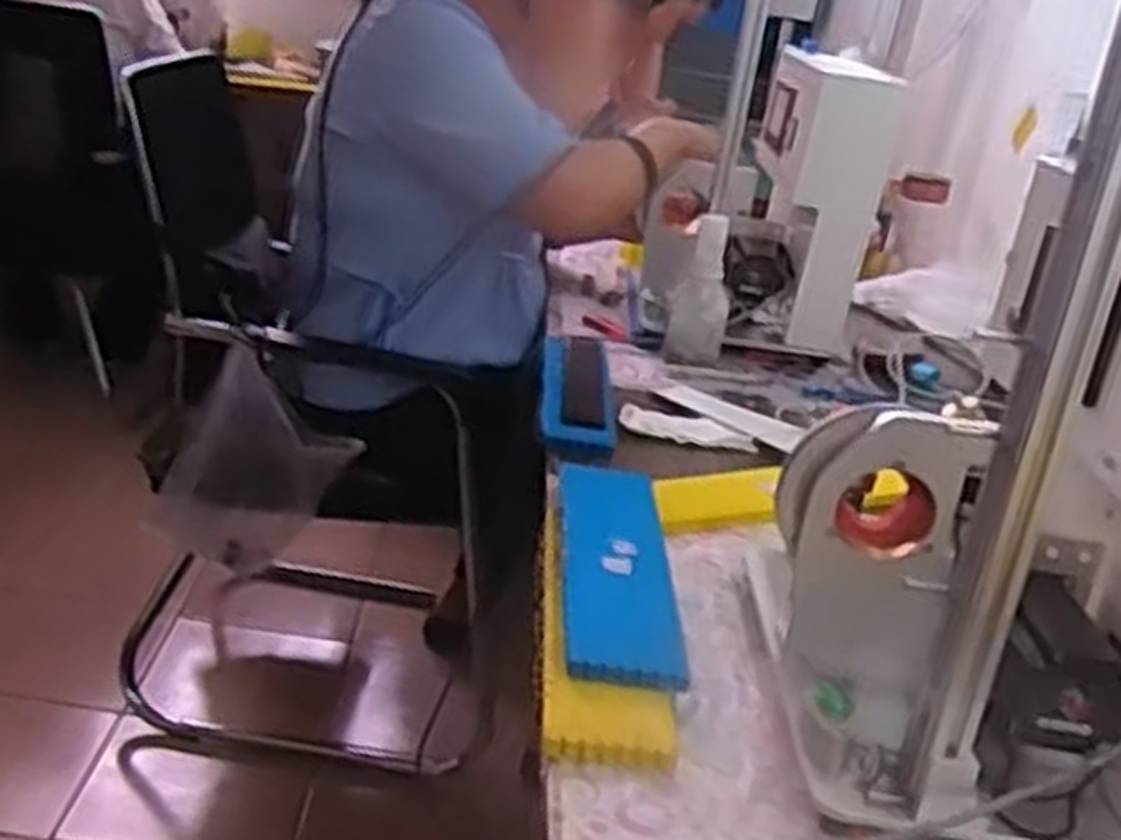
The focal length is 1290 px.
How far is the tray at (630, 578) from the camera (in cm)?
96.9
